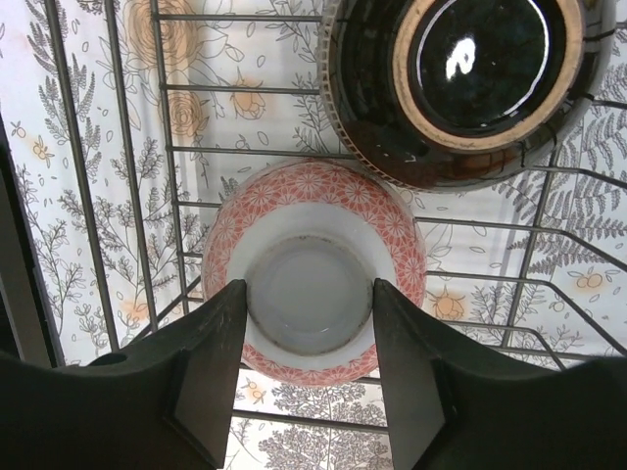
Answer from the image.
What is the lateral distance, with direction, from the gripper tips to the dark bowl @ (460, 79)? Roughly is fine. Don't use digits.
Five centimetres to the right
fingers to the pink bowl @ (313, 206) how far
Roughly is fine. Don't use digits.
Three centimetres
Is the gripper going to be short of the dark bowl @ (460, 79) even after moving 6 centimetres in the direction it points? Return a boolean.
False
